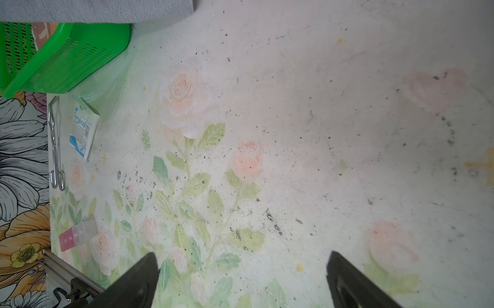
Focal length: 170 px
For a student exercise: find the displacement, in the gripper frame, from the fingertips to the light grey terry towel located at column 110, row 15. Use mm. Roughly is fine. Answer in JSON. Positive means left and up and forward.

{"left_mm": 172, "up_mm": 148, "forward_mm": 228}

